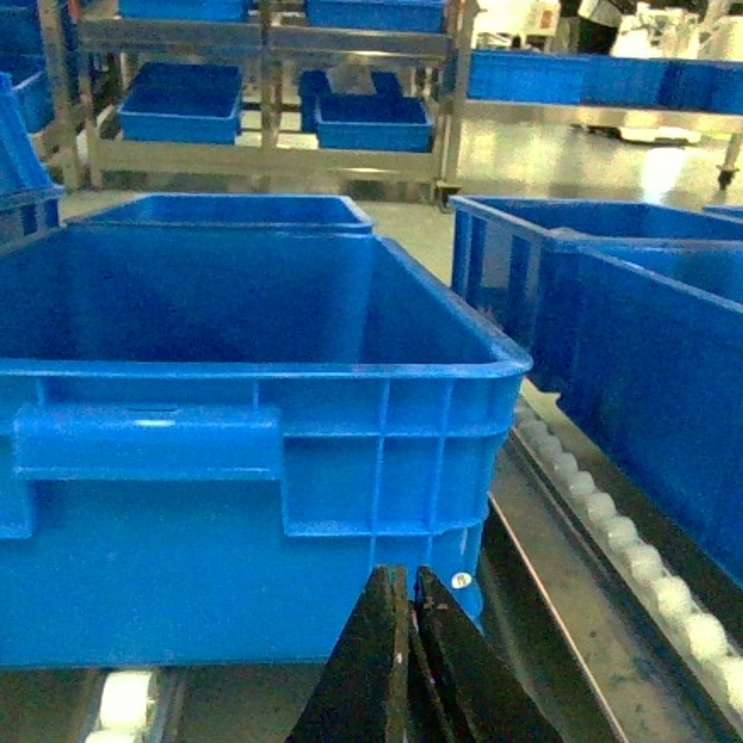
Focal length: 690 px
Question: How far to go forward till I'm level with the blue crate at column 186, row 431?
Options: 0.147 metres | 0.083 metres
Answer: 0.147 metres

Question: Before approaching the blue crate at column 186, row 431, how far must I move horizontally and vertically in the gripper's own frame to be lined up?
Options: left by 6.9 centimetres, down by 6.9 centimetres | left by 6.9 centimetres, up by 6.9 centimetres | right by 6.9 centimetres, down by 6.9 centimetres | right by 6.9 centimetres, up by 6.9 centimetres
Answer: left by 6.9 centimetres, down by 6.9 centimetres

